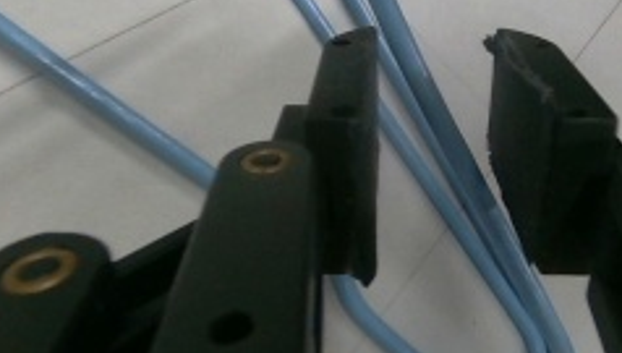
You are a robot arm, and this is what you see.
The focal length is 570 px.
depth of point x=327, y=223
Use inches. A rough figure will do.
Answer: ~3 inches
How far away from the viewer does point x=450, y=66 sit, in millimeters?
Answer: ~181 millimeters
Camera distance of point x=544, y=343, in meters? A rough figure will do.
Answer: ~0.15 meters
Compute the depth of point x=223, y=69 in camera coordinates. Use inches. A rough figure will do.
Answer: ~6 inches
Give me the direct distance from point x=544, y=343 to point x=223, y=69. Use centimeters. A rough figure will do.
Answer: ~11 centimeters
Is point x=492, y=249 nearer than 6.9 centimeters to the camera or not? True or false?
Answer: false
